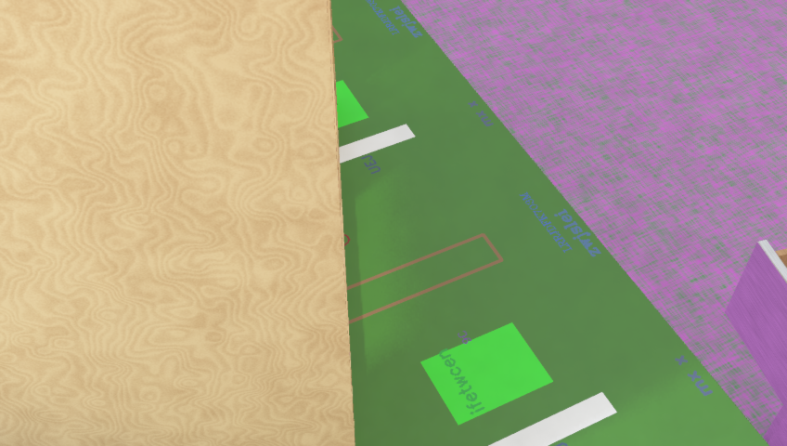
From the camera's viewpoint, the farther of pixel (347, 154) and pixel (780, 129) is pixel (780, 129).
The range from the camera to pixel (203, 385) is 514 mm.
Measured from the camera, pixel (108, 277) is 437 mm away.
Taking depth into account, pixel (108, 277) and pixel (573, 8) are 2194 mm apart.
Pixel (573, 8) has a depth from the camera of 2465 mm.
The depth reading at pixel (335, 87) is 1002 mm.
